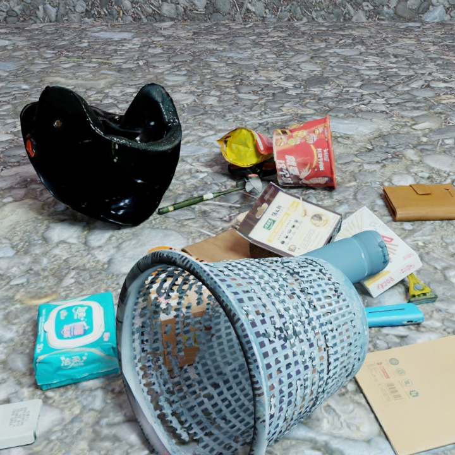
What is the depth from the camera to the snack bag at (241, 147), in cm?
118.5
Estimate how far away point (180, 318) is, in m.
0.676
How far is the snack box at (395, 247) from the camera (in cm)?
86.6
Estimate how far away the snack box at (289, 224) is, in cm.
86.8
